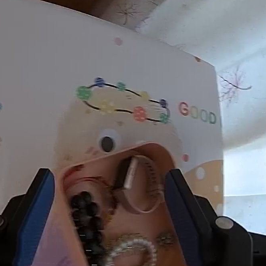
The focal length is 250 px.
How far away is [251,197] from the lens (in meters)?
0.323

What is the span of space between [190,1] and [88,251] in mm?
390

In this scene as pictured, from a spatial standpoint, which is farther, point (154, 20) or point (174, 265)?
point (154, 20)

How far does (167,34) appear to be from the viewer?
1.428ft

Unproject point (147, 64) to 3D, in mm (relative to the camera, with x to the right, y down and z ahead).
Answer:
(21, -94, 332)

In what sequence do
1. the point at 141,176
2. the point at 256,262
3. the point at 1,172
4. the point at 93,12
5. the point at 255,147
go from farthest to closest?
the point at 93,12 > the point at 255,147 > the point at 141,176 > the point at 1,172 > the point at 256,262

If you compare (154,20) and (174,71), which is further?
(154,20)

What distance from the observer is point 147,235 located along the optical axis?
0.913ft

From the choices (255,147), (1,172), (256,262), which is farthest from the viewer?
(255,147)

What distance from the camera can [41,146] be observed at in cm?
23.6

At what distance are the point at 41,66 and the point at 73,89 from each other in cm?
4.5

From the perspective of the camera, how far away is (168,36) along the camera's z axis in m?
0.438

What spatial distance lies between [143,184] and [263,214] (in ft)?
0.579

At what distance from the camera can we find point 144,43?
1.110 ft

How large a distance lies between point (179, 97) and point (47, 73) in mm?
190

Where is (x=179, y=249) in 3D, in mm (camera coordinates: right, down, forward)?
(61, 147, 284)

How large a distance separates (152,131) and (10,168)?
0.582ft

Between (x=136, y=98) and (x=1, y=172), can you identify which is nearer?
(x=1, y=172)

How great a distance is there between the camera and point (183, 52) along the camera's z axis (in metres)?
0.381

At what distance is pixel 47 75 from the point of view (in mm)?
252

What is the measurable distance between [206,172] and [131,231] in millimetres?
151

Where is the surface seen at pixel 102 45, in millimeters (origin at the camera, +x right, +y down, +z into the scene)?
(-37, -112, 298)

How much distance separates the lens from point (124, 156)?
10.97 inches
